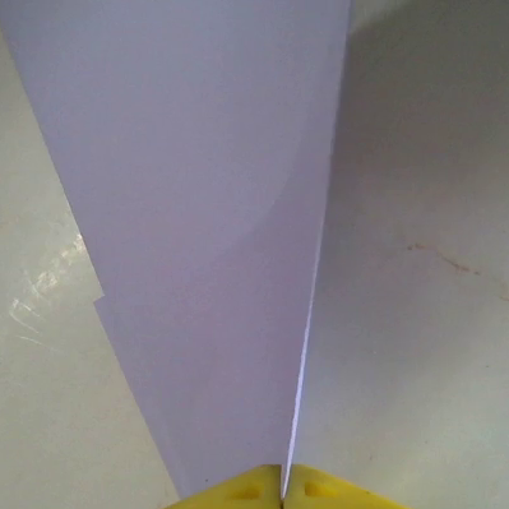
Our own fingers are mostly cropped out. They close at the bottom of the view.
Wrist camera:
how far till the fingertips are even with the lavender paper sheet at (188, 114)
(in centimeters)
roughly 5.6 cm
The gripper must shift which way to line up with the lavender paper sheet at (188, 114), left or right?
left
